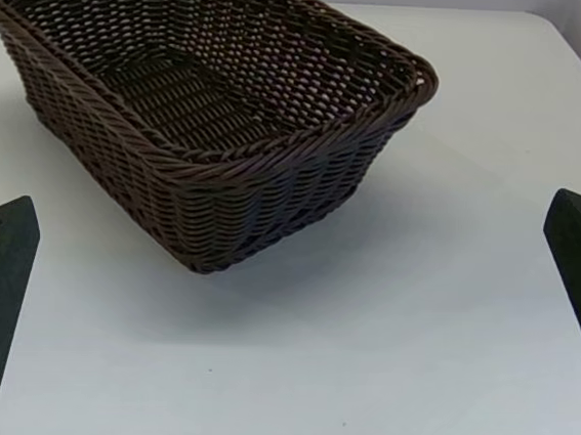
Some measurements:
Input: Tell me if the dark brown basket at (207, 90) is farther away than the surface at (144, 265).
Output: Yes
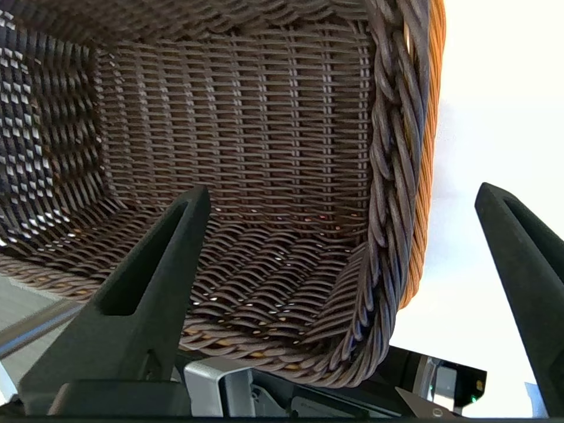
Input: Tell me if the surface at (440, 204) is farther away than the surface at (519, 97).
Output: Yes
